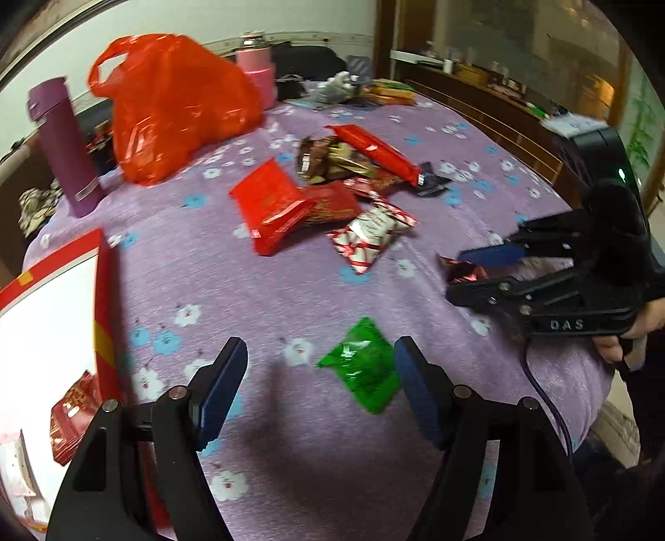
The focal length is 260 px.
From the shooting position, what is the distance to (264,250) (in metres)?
0.20

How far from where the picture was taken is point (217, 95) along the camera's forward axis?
0.30m

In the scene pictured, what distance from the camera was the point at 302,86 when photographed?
0.49 meters

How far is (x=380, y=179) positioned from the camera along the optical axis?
0.795ft

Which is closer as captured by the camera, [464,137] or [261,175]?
[261,175]

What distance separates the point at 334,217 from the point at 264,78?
0.41 metres

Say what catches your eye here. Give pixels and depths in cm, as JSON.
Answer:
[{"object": "green packet", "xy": [362, 366], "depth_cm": 14.0}]

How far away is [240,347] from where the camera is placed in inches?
4.26

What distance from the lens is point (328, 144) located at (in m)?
0.24

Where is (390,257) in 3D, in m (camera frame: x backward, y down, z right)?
(-0.201, -0.012, 0.056)

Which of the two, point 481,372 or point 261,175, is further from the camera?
point 261,175

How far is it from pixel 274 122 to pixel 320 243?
0.915 ft

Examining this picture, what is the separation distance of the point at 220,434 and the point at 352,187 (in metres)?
0.23

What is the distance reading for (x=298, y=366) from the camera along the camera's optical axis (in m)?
0.14

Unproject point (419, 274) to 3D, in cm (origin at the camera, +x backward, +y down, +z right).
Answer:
(-19.1, 0.1, 7.7)

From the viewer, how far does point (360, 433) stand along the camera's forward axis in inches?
4.68

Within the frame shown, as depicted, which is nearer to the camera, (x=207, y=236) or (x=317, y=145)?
(x=207, y=236)

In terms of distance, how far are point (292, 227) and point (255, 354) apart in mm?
99
